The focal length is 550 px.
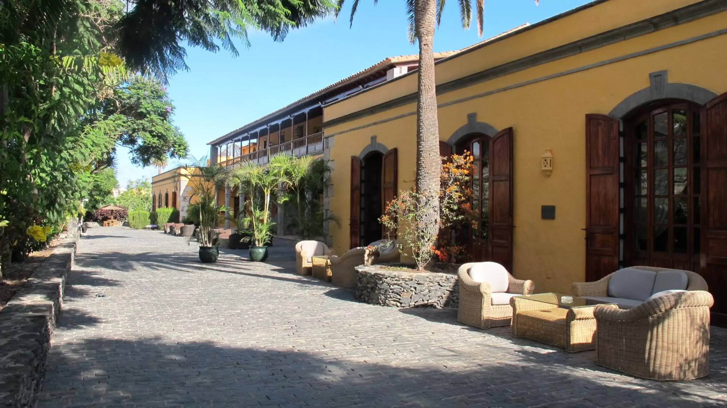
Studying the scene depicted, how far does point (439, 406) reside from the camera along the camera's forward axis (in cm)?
409

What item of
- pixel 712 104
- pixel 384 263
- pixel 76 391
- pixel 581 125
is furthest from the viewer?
pixel 384 263

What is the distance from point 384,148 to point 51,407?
416 inches

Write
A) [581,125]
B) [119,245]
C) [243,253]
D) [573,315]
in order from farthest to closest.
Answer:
[119,245]
[243,253]
[581,125]
[573,315]

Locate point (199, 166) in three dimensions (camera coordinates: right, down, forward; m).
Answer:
(-4.39, -0.99, 14.58)

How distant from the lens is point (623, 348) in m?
4.92

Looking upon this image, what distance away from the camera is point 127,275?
12008 mm

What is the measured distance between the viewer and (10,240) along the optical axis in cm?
761

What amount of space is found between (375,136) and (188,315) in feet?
25.9

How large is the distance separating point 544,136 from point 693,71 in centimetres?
251

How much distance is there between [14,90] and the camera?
17.1 ft

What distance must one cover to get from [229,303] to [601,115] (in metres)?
6.33

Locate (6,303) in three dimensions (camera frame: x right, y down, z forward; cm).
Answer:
(-407, 113, 621)

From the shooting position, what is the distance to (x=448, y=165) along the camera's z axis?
31.7 ft

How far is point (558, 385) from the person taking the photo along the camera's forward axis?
4.61m

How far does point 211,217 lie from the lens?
14.2 m

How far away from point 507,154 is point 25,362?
26.5 ft

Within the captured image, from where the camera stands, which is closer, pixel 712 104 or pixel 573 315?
pixel 573 315

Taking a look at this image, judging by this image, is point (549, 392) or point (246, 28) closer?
point (549, 392)

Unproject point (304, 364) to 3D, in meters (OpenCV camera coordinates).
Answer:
(-0.56, 1.52, 5.16)

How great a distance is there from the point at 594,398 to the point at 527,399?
53 cm

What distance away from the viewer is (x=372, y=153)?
14.5m

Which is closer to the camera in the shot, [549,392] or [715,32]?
[549,392]
